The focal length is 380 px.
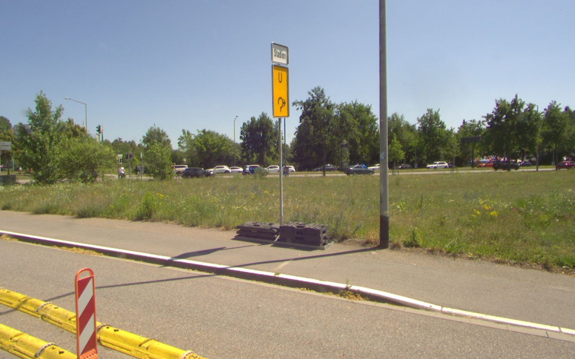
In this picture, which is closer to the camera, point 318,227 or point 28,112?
point 318,227

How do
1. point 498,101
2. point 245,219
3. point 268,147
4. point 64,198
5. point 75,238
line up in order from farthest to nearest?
1. point 268,147
2. point 498,101
3. point 64,198
4. point 245,219
5. point 75,238

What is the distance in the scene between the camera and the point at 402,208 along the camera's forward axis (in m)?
11.2

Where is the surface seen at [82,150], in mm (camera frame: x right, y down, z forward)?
(-14339, -1959, 25142)

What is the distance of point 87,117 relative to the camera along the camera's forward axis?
159ft

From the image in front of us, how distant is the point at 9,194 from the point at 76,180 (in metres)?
9.55

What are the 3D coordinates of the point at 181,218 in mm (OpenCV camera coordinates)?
(-2644, 931, 9223)

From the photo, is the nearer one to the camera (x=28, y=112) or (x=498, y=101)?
(x=28, y=112)

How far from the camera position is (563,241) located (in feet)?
22.1

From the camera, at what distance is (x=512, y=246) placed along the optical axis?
6.26 m

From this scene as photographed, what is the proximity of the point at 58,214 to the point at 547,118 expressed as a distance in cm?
6888

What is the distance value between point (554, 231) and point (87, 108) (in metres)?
52.9

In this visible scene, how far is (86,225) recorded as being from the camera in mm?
9077

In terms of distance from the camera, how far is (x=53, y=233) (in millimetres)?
7994

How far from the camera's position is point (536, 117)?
5445cm

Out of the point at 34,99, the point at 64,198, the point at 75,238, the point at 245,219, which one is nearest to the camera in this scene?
the point at 75,238

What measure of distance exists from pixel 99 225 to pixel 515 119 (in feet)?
197

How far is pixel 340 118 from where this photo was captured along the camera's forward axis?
46531mm

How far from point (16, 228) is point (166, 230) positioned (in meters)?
3.85

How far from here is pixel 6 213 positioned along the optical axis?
11251 mm

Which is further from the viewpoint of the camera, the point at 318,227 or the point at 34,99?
the point at 34,99

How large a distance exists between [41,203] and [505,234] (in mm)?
12423

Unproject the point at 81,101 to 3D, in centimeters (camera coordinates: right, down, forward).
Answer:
(-2772, -1003, 4831)
